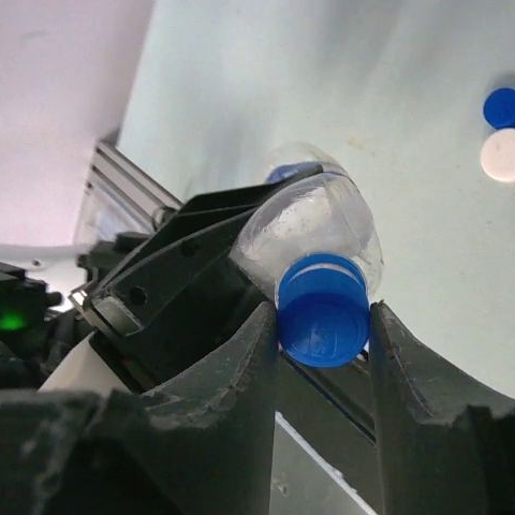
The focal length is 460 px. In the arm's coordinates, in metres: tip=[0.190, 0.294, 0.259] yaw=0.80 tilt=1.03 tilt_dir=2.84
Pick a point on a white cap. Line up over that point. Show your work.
White cap: at (508, 150)
Going straight down, the gripper lands at: (324, 313)
Error right in the image ≈ -0.013 m (as if seen from straight overhead; perspective puts the point's pixel right of the landing spot)
Error up in the image ≈ 0.095 m
Image right, in the arm's axes = (cos(yaw), sin(yaw)) = (cos(0.80), sin(0.80)) = (0.697, 0.717)
Image up, in the arm's axes = (-sin(yaw), cos(yaw)) = (-0.717, 0.697)
Move = error right * image right + error up * image up = -0.013 * (0.697, 0.717) + 0.095 * (-0.717, 0.697) = (-0.077, 0.057) m
Target = tip + move = (0.190, 0.294) + (-0.077, 0.057) = (0.113, 0.351) m
Distance to move = sqrt((-0.077)^2 + 0.057^2) = 0.096 m
Already lined up (within 0.02 m)? 0.096 >= 0.02, so no
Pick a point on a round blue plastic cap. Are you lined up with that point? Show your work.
Round blue plastic cap: at (504, 104)
Going straight down, the gripper lands at: (324, 313)
Error right in the image ≈ -0.014 m (as if seen from straight overhead; perspective puts the point's pixel right of the landing spot)
Error up in the image ≈ 0.130 m
Image right, in the arm's axes = (cos(yaw), sin(yaw)) = (cos(0.80), sin(0.80)) = (0.697, 0.717)
Image up, in the arm's axes = (-sin(yaw), cos(yaw)) = (-0.717, 0.697)
Move = error right * image right + error up * image up = -0.014 * (0.697, 0.717) + 0.130 * (-0.717, 0.697) = (-0.103, 0.081) m
Target = tip + move = (0.190, 0.294) + (-0.103, 0.081) = (0.087, 0.375) m
Distance to move = sqrt((-0.103)^2 + 0.081^2) = 0.131 m
Lined up (within 0.02 m)? 0.131 >= 0.02, so no
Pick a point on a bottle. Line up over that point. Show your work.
Bottle: at (298, 240)
Going straight down, the gripper lands at: (324, 313)
Error right in the image ≈ -0.029 m
Error up in the image ≈ 0.024 m
Image right, in the arm's axes = (cos(yaw), sin(yaw)) = (cos(0.80), sin(0.80)) = (0.697, 0.717)
Image up, in the arm's axes = (-sin(yaw), cos(yaw)) = (-0.717, 0.697)
Move = error right * image right + error up * image up = -0.029 * (0.697, 0.717) + 0.024 * (-0.717, 0.697) = (-0.037, -0.004) m
Target = tip + move = (0.190, 0.294) + (-0.037, -0.004) = (0.153, 0.290) m
Distance to move = sqrt((-0.037)^2 + (-0.004)^2) = 0.037 m
Already lined up (within 0.02 m)? 0.037 >= 0.02, so no
